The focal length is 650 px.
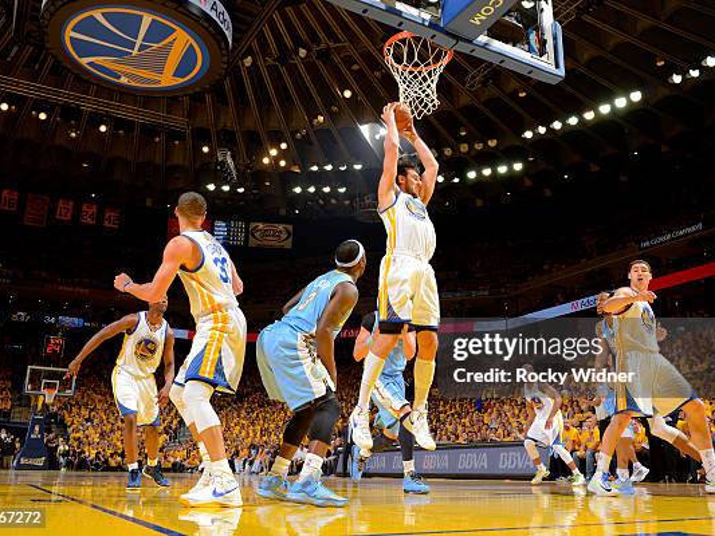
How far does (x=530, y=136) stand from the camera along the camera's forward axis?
2084cm

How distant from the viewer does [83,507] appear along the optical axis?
148 inches

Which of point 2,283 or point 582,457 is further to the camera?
point 2,283

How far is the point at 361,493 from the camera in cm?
589

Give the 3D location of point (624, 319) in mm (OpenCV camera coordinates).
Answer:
(2624, 508, 6355)

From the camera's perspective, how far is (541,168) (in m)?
23.3

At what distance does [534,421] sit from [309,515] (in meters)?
7.91

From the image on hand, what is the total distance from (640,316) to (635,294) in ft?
1.35

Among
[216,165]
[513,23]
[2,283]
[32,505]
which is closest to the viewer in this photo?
[32,505]

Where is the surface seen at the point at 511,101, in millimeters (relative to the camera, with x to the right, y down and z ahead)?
(4592, -4969, 19270)

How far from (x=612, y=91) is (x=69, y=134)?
1813 centimetres

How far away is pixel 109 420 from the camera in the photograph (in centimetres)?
2462

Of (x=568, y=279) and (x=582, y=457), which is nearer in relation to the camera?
(x=582, y=457)

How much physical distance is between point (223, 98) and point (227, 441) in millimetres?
12027

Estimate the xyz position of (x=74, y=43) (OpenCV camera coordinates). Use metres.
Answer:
(-5.26, -4.18, 12.11)

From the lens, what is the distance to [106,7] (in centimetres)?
1090

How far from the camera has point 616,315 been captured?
638 cm

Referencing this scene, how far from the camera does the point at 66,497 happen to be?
4.61 metres

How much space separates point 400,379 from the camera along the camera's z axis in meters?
6.77

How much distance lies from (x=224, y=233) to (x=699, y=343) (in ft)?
63.2

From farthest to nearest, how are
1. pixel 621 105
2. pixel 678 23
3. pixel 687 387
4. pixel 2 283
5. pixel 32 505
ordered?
pixel 2 283, pixel 621 105, pixel 678 23, pixel 687 387, pixel 32 505

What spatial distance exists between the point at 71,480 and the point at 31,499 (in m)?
4.64
